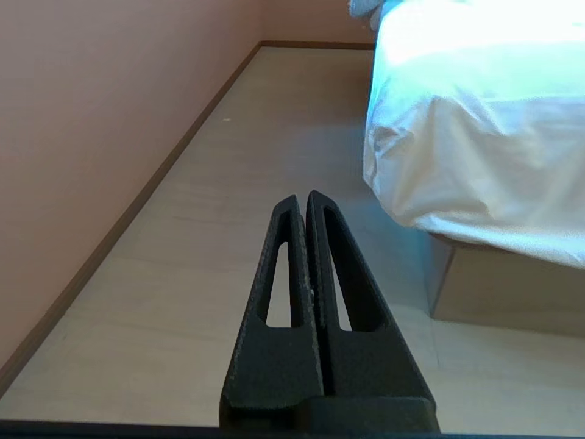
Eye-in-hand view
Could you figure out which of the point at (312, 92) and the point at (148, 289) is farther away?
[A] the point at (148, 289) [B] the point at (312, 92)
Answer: [B]
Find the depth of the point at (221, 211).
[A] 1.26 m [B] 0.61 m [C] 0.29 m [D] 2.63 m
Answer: [A]
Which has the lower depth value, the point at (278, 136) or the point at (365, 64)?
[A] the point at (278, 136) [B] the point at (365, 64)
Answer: [A]
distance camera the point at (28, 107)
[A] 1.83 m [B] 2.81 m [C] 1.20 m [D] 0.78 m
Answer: [D]
